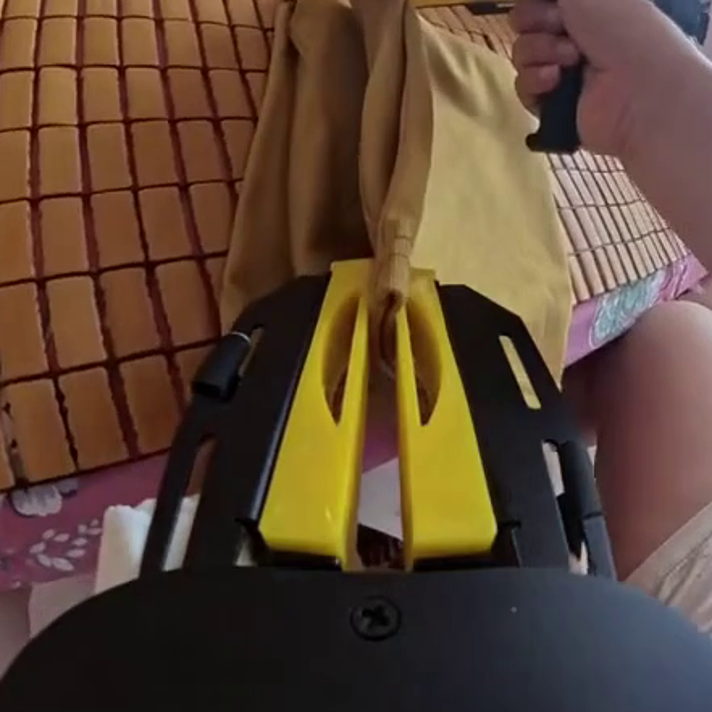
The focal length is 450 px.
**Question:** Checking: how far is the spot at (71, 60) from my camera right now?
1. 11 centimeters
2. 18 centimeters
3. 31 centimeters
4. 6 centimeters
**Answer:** 2.

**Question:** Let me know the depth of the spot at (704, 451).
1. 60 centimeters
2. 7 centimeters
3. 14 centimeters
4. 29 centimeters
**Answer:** 4.

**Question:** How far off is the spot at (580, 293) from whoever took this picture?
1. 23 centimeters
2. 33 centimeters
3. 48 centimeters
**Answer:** 2.

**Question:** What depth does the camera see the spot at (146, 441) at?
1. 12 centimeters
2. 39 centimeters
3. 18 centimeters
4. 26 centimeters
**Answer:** 3.

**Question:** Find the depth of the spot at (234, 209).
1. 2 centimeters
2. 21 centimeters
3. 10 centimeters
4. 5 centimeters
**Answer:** 2.

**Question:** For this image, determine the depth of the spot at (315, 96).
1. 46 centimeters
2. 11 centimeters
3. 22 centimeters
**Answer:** 3.

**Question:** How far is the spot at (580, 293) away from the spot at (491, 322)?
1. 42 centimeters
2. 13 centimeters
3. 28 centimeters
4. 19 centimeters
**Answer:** 3.

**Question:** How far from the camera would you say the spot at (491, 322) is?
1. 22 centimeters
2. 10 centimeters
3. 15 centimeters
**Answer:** 2.

